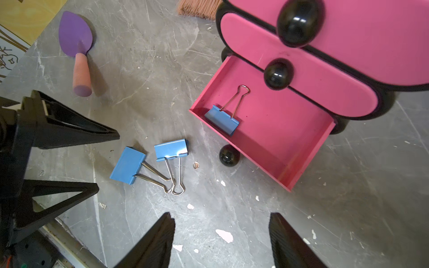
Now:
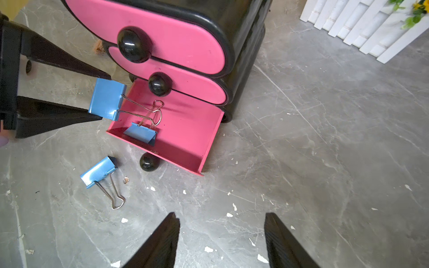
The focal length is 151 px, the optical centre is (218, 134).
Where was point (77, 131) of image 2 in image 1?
[152, 98]
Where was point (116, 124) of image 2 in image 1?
[199, 104]
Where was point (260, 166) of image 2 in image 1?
[354, 198]
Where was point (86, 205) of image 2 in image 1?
[154, 178]
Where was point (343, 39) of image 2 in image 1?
out of view
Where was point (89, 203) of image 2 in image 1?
[157, 177]
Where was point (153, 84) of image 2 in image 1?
[273, 73]
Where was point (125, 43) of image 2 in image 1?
[294, 17]
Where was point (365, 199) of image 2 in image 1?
out of view
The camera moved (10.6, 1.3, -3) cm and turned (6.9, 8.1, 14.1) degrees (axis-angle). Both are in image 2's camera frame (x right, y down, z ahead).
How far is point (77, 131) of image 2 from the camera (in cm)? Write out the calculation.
Match in image 1: (152, 98)
Lens distortion: small
Corrected for the turn = (152, 98) rotated by (-6.9, -8.1, -14.1) degrees = (121, 135)
Parallax in x = 121 − 77 = 44 px
Pixels from centre = 121 − 218 = -97 px
Depth = (focal length × move right − pixels from centre × move ahead) ÷ parallax = (151 × 10.6 − (-97) × (-3)) ÷ 44 = (1600.6 − 291) ÷ 44 = 1309.6 ÷ 44 = 29.8 cm
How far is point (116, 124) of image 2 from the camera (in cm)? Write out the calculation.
Match in image 1: (199, 104)
Lens distortion: small
Corrected for the turn = (199, 104) rotated by (-6.9, -8.1, -14.1) degrees = (173, 130)
Parallax in x = 173 − 116 = 57 px
Pixels from centre = 173 − 218 = -45 px
Depth = (focal length × move right − pixels from centre × move ahead) ÷ parallax = (151 × 10.6 − (-45) × (-3)) ÷ 57 = (1600.6 − 135) ÷ 57 = 1465.6 ÷ 57 = 25.7 cm
